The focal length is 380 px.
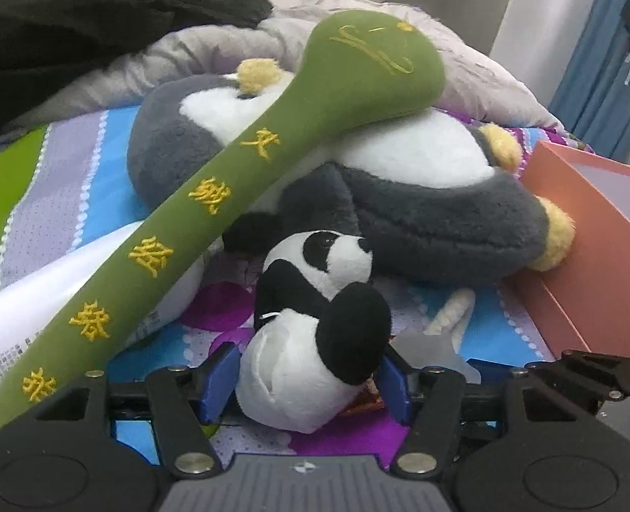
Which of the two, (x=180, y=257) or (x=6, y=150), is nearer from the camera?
(x=180, y=257)

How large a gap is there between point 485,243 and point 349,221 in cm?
8.2

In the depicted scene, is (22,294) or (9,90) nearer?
(22,294)

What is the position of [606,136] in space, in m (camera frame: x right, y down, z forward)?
(1.713, -0.707, 1.634)

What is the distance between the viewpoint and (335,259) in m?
0.177

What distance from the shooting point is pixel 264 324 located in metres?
0.165

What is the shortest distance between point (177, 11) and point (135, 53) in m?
0.082

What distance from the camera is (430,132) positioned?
0.754ft

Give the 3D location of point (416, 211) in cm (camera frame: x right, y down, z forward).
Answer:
(5.8, -2.6, 20.9)

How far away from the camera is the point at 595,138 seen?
1.693m

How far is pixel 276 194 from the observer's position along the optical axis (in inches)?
8.09

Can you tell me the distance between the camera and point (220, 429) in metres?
0.165

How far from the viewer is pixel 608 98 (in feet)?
5.029

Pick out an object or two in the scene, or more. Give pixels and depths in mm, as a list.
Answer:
- big gray penguin (408, 199): 210 mm
- white bottle (6, 330): 122 mm
- long green plush (217, 209): 160 mm
- little panda toy (315, 340): 144 mm

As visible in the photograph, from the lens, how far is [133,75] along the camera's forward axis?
332 millimetres

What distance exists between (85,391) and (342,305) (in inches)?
3.61

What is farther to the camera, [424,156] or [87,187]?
[87,187]

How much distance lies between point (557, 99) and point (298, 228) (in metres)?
2.460
